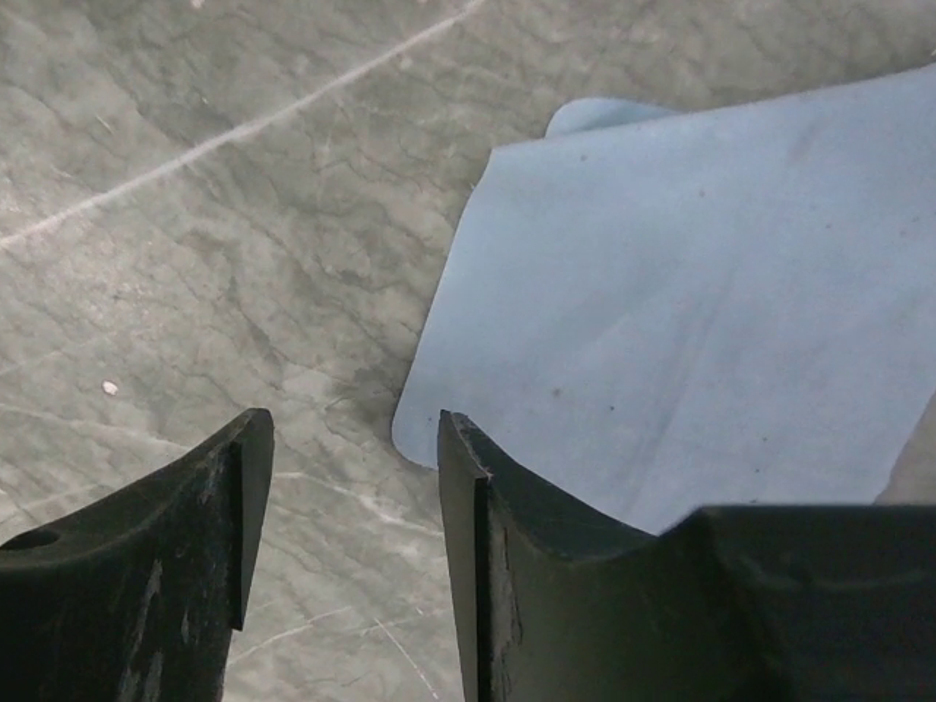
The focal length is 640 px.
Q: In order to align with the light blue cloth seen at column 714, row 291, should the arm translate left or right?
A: right
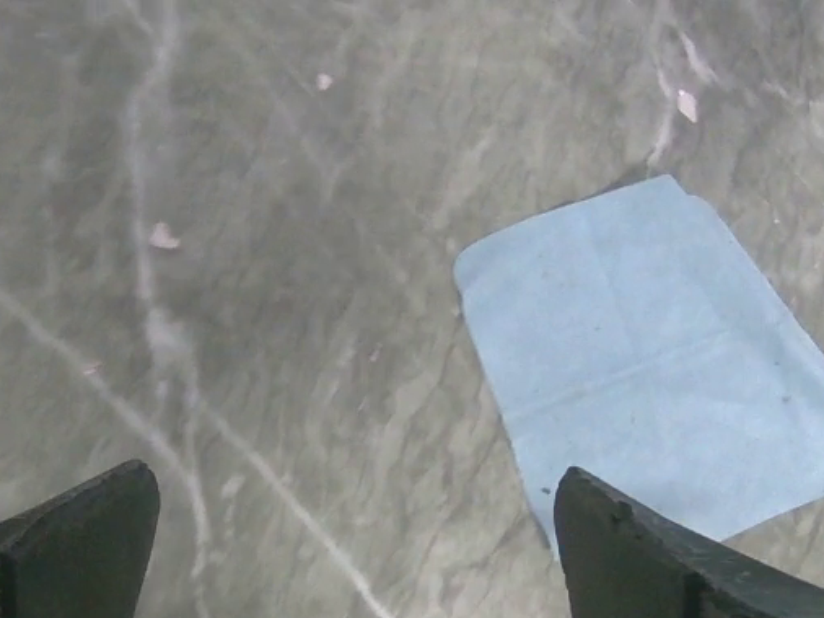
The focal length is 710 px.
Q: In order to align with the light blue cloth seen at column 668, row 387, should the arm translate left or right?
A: right
